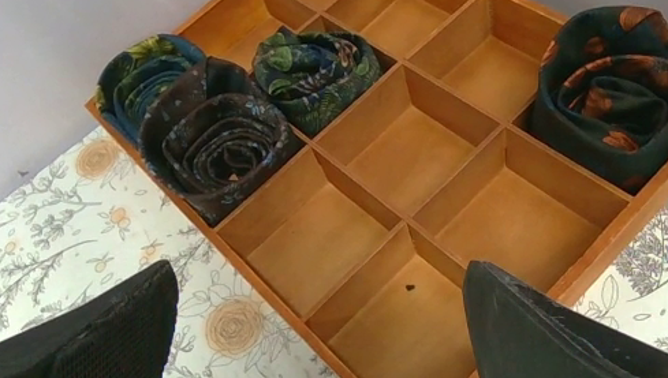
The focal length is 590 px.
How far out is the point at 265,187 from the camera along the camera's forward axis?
1.214 ft

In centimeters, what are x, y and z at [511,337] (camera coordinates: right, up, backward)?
(3.4, -2.9, -11.4)

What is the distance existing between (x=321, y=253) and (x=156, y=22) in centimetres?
25.0

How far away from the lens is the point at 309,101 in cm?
37.6

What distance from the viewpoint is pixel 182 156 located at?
40.3cm

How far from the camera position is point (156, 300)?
5.04 inches

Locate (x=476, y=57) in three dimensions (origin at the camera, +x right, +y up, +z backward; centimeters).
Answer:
(10.4, 9.6, -43.8)

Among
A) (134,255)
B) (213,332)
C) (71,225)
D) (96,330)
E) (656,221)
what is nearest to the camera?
(96,330)

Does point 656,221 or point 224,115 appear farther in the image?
point 224,115

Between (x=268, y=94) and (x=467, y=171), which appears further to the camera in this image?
(x=268, y=94)

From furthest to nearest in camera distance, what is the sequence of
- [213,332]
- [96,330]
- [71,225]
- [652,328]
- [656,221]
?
[71,225] > [213,332] > [656,221] > [652,328] > [96,330]

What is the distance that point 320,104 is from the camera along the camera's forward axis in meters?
0.38

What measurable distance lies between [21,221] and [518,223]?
0.38m

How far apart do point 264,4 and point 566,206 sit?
29.5 centimetres

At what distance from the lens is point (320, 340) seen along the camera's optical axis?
31.1cm

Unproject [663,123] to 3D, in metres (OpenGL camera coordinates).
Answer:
(0.180, 0.036, -0.325)

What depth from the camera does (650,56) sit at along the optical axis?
33.1 cm

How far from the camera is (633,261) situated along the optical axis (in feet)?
1.12

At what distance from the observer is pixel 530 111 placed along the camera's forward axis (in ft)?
1.16

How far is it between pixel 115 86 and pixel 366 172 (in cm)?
19.5

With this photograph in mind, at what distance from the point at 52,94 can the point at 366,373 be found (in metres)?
0.33

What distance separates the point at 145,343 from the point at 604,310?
288 mm

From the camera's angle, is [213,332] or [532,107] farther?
[213,332]
